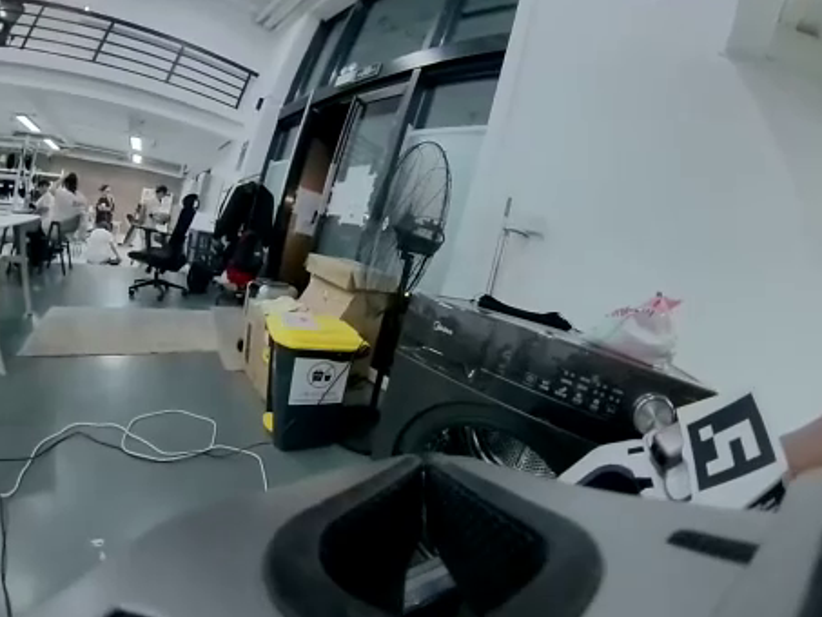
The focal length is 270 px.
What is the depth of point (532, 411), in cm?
42.6
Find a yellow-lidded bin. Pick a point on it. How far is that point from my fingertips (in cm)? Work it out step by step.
Where the fingertips would meet: pixel (440, 451), depth ≈ 11.0 cm
Yellow-lidded bin: pixel (313, 381), depth ≈ 103.7 cm
Ahead = object depth − fingertip depth = 103.7 − 11.0 = 92.7 cm
Right of the fingertips ≈ -44.1 cm
Down from the fingertips ≈ 17.0 cm
Straight-line distance = √(ahead² + right² + down²) = √(92.7² + (-44.1)² + 17.0²) = 104.1 cm
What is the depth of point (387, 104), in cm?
211.1
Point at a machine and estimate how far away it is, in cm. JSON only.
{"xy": [547, 389], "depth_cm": 41.2}
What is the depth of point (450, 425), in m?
0.535
